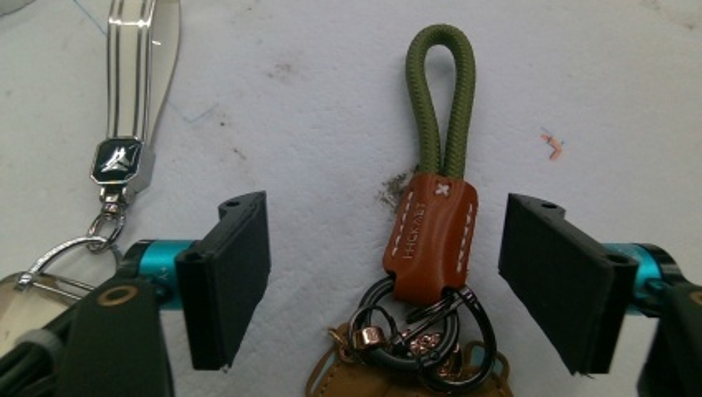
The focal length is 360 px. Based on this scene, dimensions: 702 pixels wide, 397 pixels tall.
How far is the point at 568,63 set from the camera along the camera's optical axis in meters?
0.144

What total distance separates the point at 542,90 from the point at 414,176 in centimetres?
6.9

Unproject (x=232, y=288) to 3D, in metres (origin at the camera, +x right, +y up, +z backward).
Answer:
(-0.024, -0.018, -0.073)

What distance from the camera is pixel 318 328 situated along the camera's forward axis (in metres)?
0.107

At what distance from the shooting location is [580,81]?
14.1 centimetres

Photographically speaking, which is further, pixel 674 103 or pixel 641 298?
pixel 674 103

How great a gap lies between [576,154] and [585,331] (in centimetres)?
8.4

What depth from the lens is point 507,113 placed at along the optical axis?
13.6 cm

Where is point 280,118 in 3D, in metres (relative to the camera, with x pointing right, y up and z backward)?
(-0.027, 0.031, -0.137)

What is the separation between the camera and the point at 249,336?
4.21 inches

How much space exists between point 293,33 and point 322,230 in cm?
9.0

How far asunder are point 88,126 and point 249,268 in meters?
0.106

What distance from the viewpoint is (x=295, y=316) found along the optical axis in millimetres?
109

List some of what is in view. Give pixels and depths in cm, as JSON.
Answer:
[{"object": "silver clasp", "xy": [123, 156], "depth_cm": 12.2}]

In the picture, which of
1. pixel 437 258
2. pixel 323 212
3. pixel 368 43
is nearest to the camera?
pixel 437 258

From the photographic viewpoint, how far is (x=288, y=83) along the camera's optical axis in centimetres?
14.4

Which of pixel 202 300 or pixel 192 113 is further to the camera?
pixel 192 113

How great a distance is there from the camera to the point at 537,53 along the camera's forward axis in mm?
147
